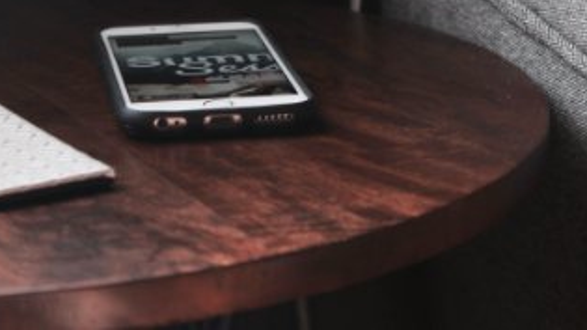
Question: Let me know the depth of the smartphone at (202, 79).
Answer: Approximately 719 mm

Question: Less than 1600 mm between the lens and the illuminated phone screen at (198, 66)? Return a boolean.
Answer: True

Question: Does the spot at pixel (282, 237) lie beyond 400 mm of the camera? Return a boolean.
Answer: True

Question: Who's closer to the camera, the spot at pixel (584, 114) or the spot at pixel (381, 168)?
Answer: The spot at pixel (381, 168)

